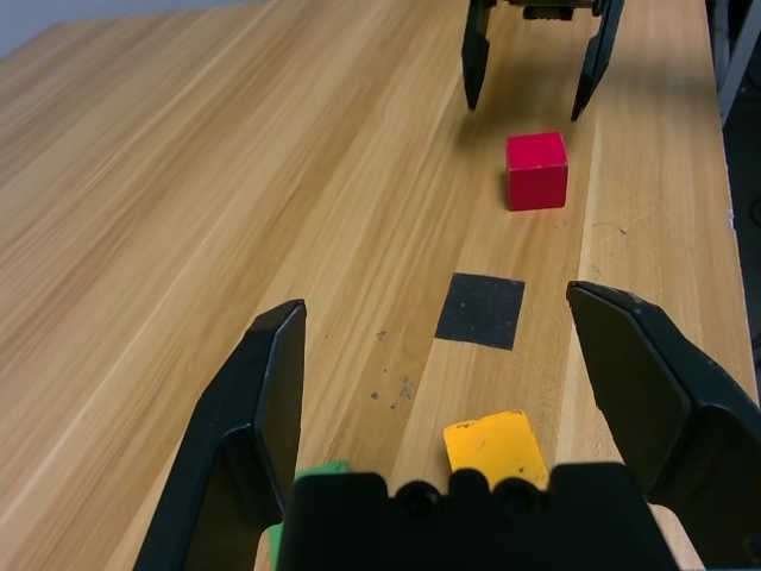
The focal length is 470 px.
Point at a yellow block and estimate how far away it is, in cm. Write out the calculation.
Location: (494, 445)
Opposite edges: (449, 467), (538, 447)
Size in the image = sqrt((538 - 449)^2 + (467 - 447)^2) = 91 px
Physical size: about 4.1 cm
Distance from the camera = focal length * physical size / size in the image = 470 * 4.1 / 91 = 21.2 cm
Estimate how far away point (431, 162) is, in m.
0.417
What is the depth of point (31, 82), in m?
0.757
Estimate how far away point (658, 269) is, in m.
0.295
